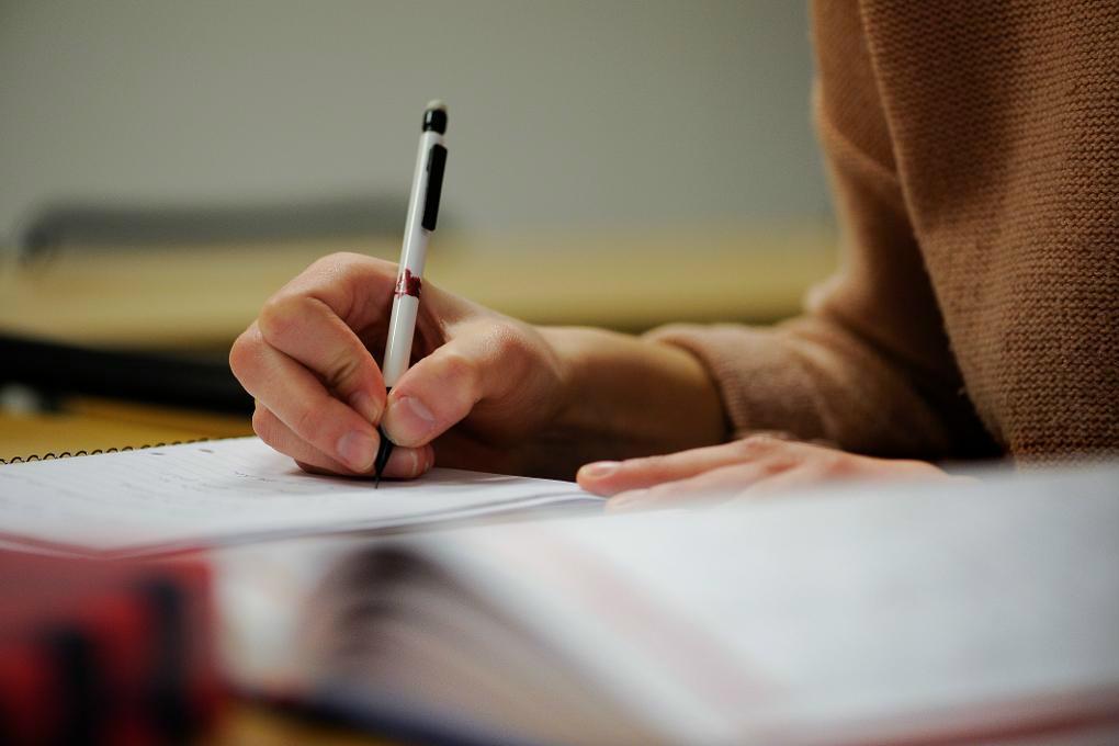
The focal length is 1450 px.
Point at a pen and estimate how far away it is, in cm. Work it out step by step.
Pixel: (413, 259)
Opposite edges: (376, 486), (440, 101)
Span in pixels = sqrt((440 - 376)**2 + (486 - 101)**2) = 390 px
Physical span ~ 13.8 cm
Distance from the camera = focal length * physical span / span in pixels = 1450 * 13.8 / 390 = 51.3 cm
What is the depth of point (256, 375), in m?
0.493
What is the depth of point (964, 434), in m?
0.693
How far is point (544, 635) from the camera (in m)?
0.298
